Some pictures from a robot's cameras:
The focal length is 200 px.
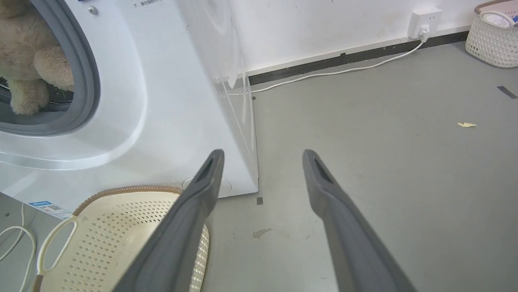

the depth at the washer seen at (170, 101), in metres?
0.281
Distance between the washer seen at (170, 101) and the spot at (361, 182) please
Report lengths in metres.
0.471
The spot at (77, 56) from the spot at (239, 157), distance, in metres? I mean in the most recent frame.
0.281
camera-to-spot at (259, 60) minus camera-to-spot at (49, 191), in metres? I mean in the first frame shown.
0.347
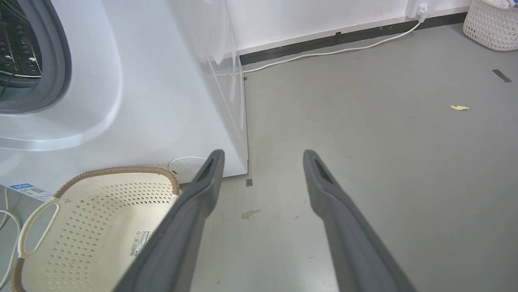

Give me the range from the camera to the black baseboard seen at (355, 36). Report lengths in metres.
0.757
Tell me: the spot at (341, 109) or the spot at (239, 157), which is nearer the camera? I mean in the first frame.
spot at (239, 157)
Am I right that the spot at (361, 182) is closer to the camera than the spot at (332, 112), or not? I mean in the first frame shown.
yes
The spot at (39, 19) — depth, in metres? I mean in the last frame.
0.209
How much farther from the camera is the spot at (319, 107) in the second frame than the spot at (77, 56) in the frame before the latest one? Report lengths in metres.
0.377
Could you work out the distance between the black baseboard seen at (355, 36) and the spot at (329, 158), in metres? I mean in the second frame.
0.556
